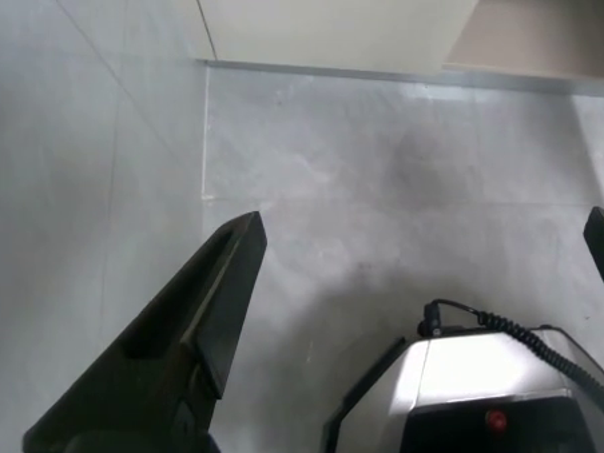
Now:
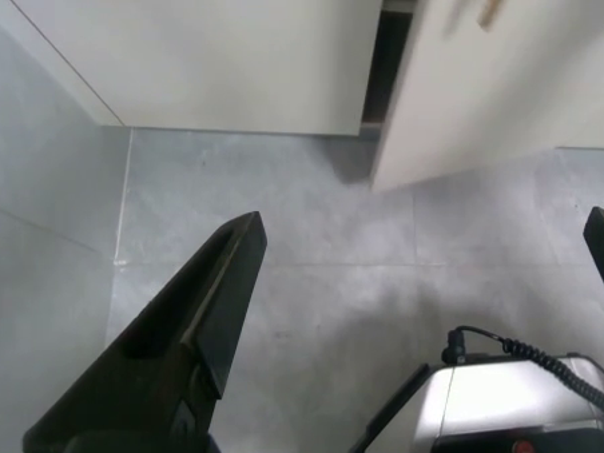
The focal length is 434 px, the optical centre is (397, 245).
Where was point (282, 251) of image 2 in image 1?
[359, 188]
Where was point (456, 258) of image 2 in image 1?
[518, 197]
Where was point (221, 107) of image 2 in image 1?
[320, 40]
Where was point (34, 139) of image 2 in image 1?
[162, 60]
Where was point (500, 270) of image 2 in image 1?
[557, 208]
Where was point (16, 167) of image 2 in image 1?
[153, 86]
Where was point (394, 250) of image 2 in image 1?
[463, 189]
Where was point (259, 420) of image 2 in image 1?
[348, 345]
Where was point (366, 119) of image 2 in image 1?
[450, 58]
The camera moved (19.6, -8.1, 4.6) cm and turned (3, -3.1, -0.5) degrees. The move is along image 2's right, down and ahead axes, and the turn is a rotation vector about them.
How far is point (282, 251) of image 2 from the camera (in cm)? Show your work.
Match in image 1: (359, 188)
Lens distortion: small
With the camera's turn undone = (359, 188) rotated by (-3, 3.1, 0.5) degrees = (383, 211)
Shift in x = 383 - 282 = 101 px
Pixels from centre = 383 - 397 = -14 px
Depth = (focal length · move right - pixels from centre · move ahead) / shift = (434 · 19.6 - (-14) · 4.6) / 101 = (8506.4 - (-64.4)) / 101 = 8570.8 / 101 = 84.9 cm
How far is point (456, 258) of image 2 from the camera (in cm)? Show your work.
Match in image 1: (518, 197)
Lens distortion: small
With the camera's turn undone = (518, 197) rotated by (-3, 3.1, 0.5) degrees = (543, 220)
Shift in x = 543 - 456 = 87 px
Pixels from centre = 543 - 397 = 146 px
Depth = (focal length · move right - pixels from centre · move ahead) / shift = (434 · 19.6 - 146 · 4.6) / 87 = (8506.4 - 671.6) / 87 = 7834.8 / 87 = 90.1 cm
